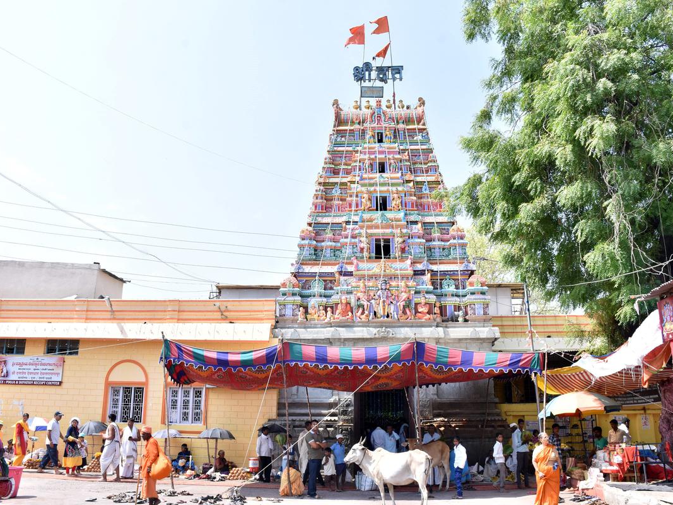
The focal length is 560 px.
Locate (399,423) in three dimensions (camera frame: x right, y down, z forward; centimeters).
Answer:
(200, 541, 1774)

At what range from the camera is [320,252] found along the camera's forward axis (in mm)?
21294

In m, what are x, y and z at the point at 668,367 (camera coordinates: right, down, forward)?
(6.47, 2.23, 10.92)

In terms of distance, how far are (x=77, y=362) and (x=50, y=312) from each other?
6.79 ft

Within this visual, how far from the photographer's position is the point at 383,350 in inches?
471

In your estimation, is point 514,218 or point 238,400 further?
point 238,400

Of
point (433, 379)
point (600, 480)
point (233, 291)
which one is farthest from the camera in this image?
point (233, 291)

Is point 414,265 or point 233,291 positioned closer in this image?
point 414,265

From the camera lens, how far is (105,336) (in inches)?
710

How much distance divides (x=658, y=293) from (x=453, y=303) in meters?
10.3

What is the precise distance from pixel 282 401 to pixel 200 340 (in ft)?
10.9

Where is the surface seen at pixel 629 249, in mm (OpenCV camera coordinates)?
(5772, -56, 11037)

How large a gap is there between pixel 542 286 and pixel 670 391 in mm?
3344

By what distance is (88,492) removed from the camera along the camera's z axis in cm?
1177

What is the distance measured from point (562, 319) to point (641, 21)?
10.6 meters

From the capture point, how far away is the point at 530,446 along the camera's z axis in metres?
14.0

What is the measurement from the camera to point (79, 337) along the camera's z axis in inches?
708

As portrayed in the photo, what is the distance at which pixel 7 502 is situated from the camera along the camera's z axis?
999cm

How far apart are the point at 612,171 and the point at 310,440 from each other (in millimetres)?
8611

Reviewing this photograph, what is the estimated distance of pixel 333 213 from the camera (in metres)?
22.2

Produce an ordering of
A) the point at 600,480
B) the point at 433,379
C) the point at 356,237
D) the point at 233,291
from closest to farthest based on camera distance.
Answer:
the point at 600,480, the point at 433,379, the point at 356,237, the point at 233,291

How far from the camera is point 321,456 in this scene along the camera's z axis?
12366 millimetres

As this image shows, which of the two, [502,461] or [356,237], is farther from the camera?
[356,237]
